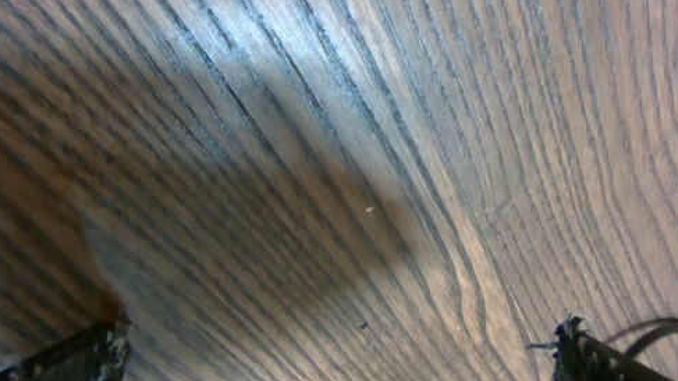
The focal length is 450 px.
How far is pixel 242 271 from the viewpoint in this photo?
0.339 feet

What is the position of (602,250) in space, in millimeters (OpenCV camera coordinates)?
(96, 22, 163)

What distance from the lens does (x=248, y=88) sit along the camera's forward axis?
8.8cm

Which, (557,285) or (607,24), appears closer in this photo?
(607,24)

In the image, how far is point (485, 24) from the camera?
0.105m

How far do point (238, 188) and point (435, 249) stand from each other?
60 mm

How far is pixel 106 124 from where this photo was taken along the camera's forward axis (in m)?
0.080

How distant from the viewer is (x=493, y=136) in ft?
0.393

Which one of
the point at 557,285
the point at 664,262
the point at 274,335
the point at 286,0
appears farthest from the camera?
the point at 664,262

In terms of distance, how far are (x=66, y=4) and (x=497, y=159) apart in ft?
0.339

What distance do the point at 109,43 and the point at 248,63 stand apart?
0.078 feet

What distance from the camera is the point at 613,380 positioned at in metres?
0.075

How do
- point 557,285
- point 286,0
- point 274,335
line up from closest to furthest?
point 286,0 → point 274,335 → point 557,285

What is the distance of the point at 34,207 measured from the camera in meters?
0.080

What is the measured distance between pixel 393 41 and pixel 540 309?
0.115m

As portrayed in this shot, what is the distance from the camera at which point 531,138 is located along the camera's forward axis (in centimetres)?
12.6

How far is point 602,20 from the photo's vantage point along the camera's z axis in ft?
0.394

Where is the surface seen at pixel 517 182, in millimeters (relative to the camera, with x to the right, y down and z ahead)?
(52, -2, 130)

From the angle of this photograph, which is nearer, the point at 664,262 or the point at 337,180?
the point at 337,180

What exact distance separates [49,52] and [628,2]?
13.8 centimetres

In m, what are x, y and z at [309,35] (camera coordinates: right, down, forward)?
(-0.006, -0.031, 0.089)

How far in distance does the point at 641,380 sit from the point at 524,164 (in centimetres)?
7.0

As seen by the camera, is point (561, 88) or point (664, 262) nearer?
point (561, 88)
